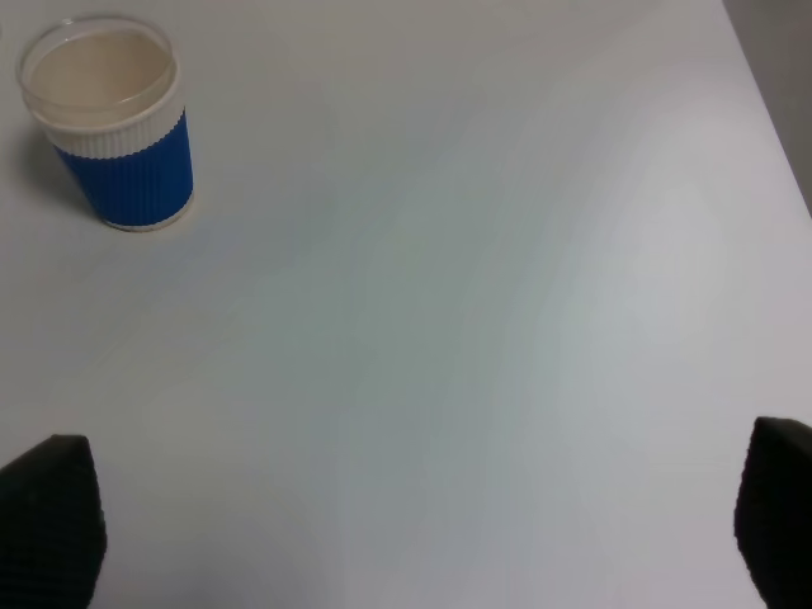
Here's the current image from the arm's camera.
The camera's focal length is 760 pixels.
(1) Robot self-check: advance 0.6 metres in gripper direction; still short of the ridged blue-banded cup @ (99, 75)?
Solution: No
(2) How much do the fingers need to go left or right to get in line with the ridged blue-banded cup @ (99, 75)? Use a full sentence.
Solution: Relative to the jaws, the side-to-side position of the ridged blue-banded cup @ (99, 75) is 6.1 inches to the left.
